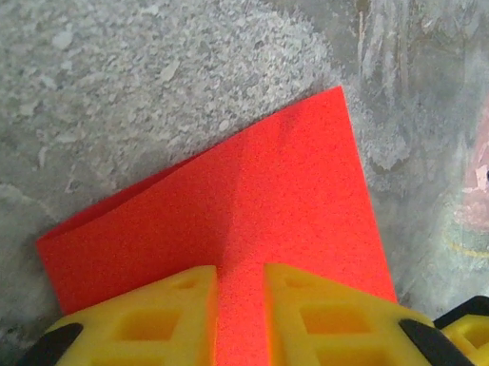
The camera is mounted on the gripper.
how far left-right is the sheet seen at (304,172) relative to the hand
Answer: right by 20 millimeters
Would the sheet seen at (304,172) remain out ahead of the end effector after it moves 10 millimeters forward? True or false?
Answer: true
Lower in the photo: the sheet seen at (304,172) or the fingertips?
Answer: the fingertips
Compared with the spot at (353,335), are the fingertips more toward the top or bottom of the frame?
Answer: top
